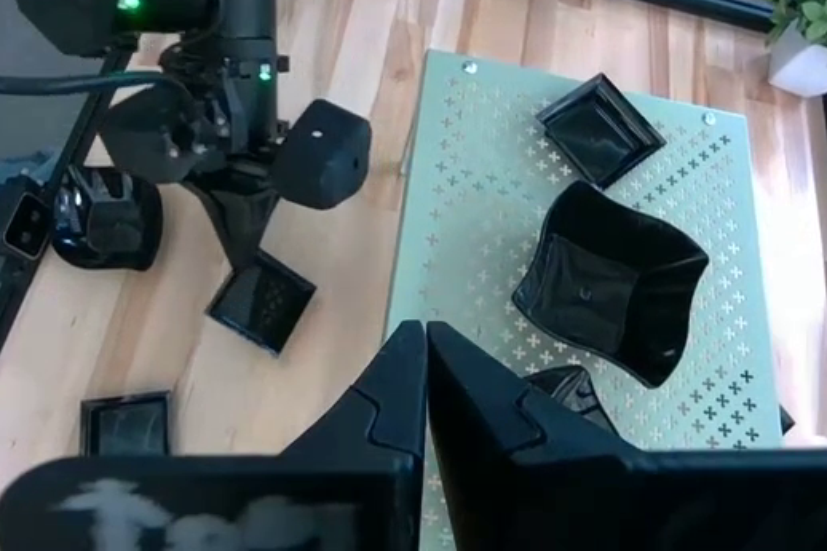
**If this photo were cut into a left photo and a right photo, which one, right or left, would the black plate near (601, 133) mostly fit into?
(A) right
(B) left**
(A)

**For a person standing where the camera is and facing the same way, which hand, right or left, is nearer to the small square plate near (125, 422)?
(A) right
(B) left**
(B)

